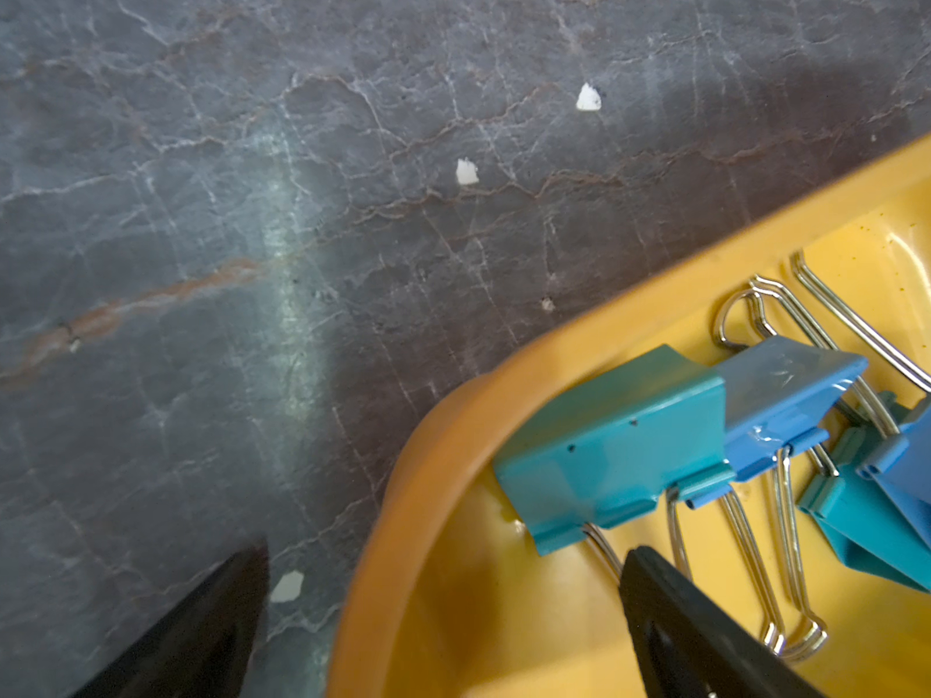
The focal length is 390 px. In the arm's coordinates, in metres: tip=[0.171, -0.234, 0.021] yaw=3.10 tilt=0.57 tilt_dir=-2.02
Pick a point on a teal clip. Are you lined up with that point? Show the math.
Teal clip: pixel (614, 448)
Spot straight below the gripper: (436, 552)
Gap right in the image ≈ 0.037 m
Gap up in the image ≈ 0.028 m
Image right, in the arm's axes = (cos(yaw), sin(yaw)) = (cos(3.10), sin(3.10)) = (-0.999, 0.042)
Image up, in the arm's axes = (-sin(yaw), cos(yaw)) = (-0.042, -0.999)
Move = gap right × image right + gap up × image up = 0.037 × (-0.999, 0.042) + 0.028 × (-0.042, -0.999) = (-0.038, -0.026) m
New position = tip + move = (0.171, -0.234) + (-0.038, -0.026) = (0.133, -0.260) m
Distance to move = √((-0.038)² + (-0.026)²) = 0.046 m
Lined up (within 0.02 m)? 0.046 ≥ 0.02, so no
